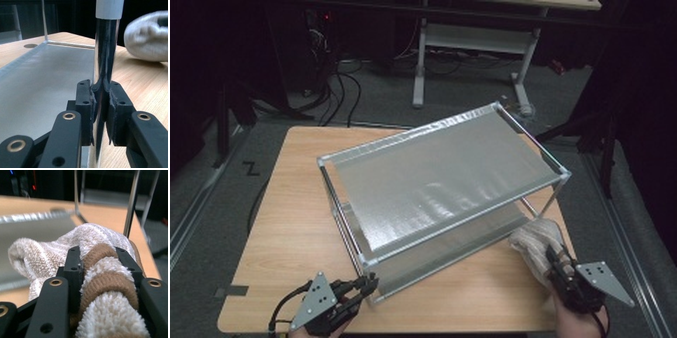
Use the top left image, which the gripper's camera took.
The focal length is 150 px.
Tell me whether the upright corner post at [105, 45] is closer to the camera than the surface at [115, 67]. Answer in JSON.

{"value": true}

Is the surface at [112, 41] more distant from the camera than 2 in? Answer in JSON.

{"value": true}

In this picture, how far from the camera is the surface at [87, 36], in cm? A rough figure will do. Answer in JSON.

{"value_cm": 159}

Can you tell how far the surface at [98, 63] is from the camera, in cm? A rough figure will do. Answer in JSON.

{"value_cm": 9}

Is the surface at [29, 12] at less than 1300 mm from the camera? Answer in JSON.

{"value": false}

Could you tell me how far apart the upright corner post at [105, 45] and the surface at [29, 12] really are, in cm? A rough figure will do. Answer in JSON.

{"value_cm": 232}

